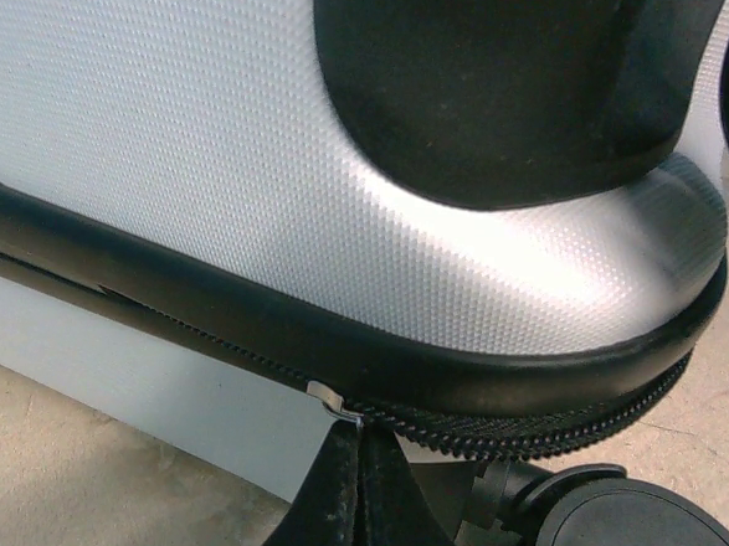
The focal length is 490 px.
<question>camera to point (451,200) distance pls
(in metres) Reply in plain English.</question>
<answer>Relative to the camera, point (451,200) sits at a depth of 0.068 m.</answer>
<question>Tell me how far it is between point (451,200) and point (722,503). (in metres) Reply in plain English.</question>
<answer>Straight-line distance, point (451,200) to point (722,503): 0.186 m.</answer>
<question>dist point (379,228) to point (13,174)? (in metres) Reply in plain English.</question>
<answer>distance from point (379,228) to point (13,174) is roughly 0.069 m</answer>
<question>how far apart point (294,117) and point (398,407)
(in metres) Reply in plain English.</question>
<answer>In the real scene, point (294,117) and point (398,407) are separated by 0.049 m, point to point.</answer>
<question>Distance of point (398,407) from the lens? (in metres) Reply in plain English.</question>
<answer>The photo places point (398,407) at a depth of 0.081 m.</answer>
